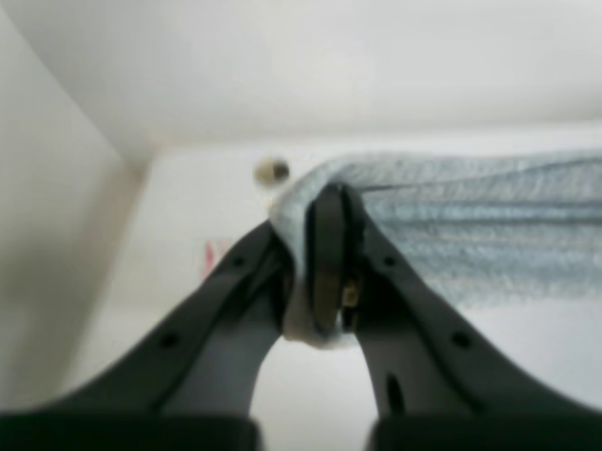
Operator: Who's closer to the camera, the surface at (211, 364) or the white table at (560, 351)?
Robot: surface at (211, 364)
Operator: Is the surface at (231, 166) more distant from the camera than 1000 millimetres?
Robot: nope
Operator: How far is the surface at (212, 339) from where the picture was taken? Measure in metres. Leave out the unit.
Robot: 0.066
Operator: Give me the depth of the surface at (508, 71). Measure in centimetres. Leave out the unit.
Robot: 49.2
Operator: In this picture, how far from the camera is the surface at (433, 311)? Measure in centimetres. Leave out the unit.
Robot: 7.0
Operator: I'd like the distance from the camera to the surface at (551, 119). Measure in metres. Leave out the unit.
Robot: 0.541
